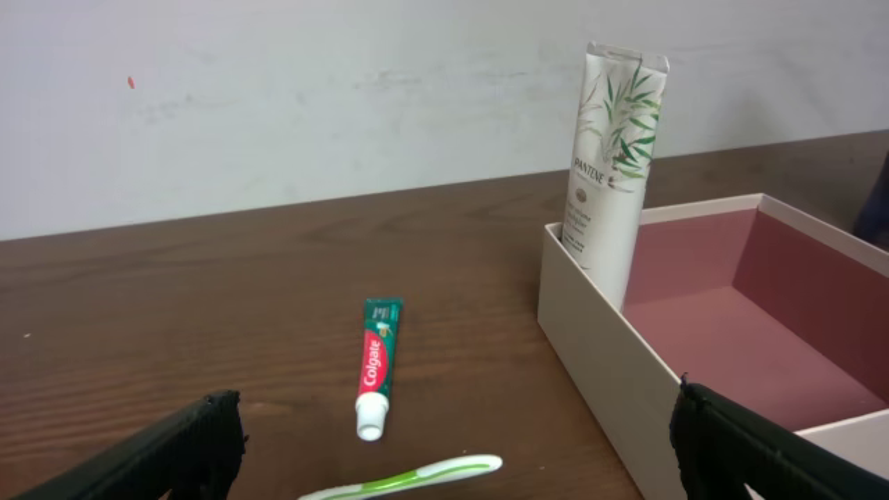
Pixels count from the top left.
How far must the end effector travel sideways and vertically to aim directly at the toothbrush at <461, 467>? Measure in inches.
right: 0.3, down: 6.1
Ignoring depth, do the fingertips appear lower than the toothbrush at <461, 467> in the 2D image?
no
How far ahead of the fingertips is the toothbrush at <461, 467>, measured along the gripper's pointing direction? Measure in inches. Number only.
4.3
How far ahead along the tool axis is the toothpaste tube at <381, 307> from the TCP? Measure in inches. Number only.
10.1
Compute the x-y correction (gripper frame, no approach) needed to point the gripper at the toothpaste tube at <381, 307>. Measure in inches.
left: 2.3, down: 5.6
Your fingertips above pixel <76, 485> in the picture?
yes
